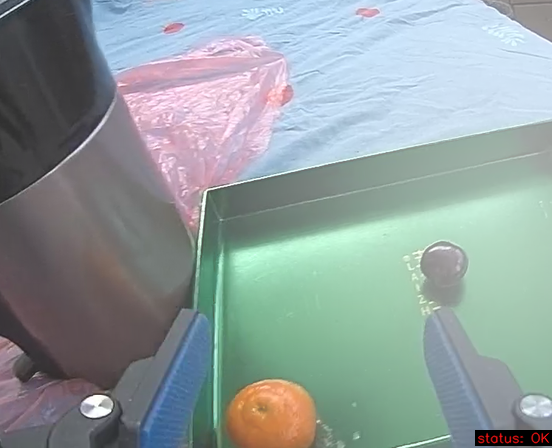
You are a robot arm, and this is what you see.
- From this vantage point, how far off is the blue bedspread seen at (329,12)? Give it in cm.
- I'd say 70.2 centimeters.
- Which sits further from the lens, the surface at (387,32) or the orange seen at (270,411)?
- The farther one is the surface at (387,32).
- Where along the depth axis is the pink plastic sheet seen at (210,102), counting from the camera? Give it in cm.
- 49.7 centimeters from the camera.
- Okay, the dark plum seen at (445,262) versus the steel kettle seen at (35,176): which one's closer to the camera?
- The steel kettle, I think.
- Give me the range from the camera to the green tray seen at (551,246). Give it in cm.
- About 27.1 centimeters from the camera.
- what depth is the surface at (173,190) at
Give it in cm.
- 38.1 centimeters.
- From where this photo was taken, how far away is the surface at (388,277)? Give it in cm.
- Roughly 29.0 centimeters from the viewpoint.
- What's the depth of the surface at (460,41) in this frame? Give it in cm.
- It's about 53.1 centimeters away.
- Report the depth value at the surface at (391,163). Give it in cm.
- Roughly 33.8 centimeters.
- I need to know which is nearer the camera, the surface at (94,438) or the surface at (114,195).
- The closer one is the surface at (94,438).
